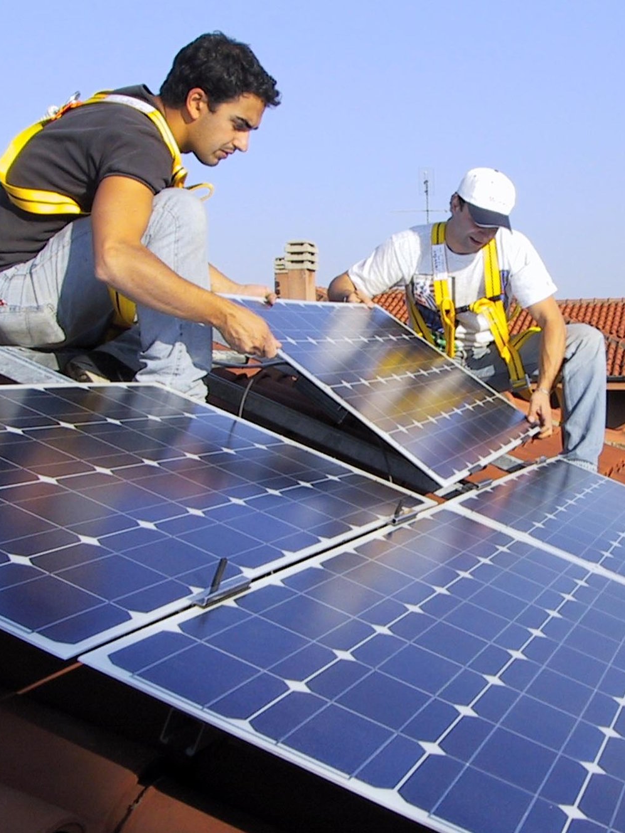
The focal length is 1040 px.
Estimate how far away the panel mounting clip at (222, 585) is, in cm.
225.8
